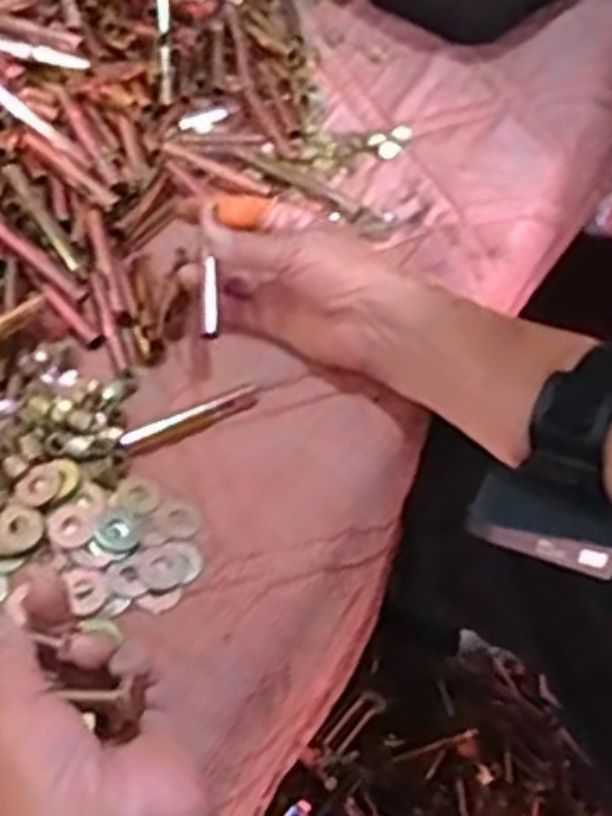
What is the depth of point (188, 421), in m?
0.536
